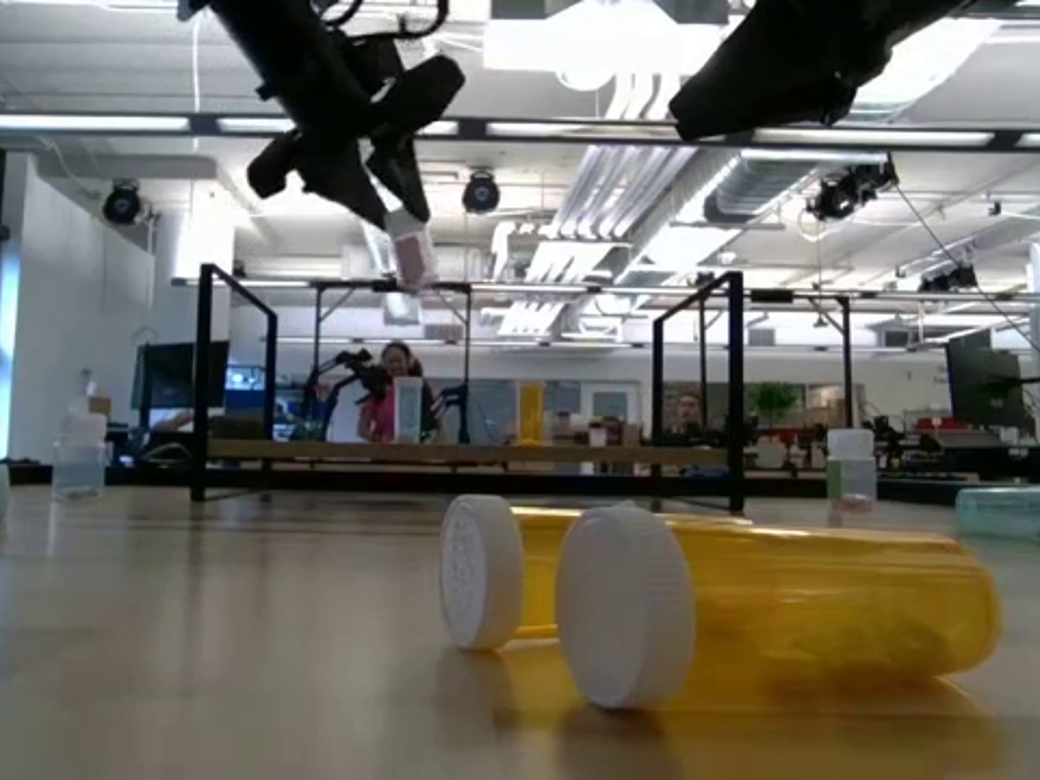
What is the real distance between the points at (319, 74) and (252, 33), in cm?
4.8
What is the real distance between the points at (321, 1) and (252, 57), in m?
0.073
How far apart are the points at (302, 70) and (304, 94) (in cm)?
1.9
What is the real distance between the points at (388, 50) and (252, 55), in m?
0.112
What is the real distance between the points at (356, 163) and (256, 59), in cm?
11.2
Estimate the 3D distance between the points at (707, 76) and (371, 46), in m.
0.260
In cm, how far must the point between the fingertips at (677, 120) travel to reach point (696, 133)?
2.0
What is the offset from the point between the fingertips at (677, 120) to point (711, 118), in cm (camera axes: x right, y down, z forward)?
2.3, -0.5, 0.9
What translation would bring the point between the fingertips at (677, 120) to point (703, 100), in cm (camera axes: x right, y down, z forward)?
0.4, 0.1, -2.9
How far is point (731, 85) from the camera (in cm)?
35.7
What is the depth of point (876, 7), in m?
0.286
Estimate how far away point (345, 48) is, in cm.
49.9
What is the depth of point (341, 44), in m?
0.498
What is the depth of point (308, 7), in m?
0.468
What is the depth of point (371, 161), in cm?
49.8
